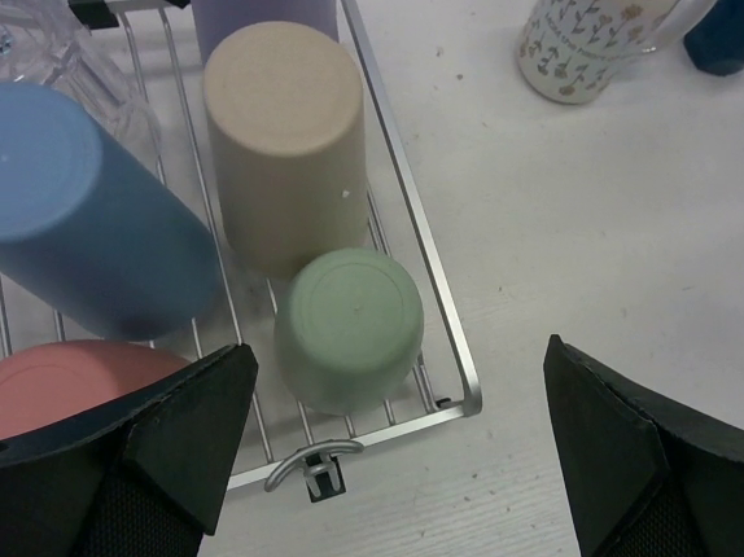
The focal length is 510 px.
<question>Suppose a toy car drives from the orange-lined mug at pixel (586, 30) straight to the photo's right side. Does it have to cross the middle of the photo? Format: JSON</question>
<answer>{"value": "no"}</answer>
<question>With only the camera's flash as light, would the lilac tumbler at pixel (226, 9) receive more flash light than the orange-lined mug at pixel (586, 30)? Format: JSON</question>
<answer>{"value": "yes"}</answer>
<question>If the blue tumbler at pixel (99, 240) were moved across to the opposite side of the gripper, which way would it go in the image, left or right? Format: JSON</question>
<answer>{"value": "right"}</answer>
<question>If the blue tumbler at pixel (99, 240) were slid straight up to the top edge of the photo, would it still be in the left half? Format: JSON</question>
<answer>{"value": "yes"}</answer>
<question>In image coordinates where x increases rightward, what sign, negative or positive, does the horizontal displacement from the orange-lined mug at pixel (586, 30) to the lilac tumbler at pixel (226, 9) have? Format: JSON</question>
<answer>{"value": "negative"}</answer>
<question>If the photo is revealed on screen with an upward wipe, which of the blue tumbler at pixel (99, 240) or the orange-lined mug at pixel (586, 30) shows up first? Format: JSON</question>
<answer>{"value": "the blue tumbler"}</answer>
